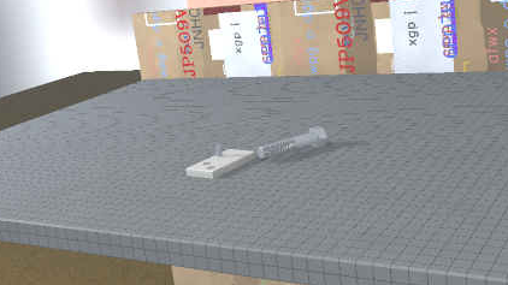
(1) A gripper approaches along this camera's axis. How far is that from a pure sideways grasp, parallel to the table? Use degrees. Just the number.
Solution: 15
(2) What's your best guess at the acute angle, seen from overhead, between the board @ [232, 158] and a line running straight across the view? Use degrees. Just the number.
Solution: 53
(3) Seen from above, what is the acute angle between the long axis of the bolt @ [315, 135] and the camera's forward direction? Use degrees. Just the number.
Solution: 60
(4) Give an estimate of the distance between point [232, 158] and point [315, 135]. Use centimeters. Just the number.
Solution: 12
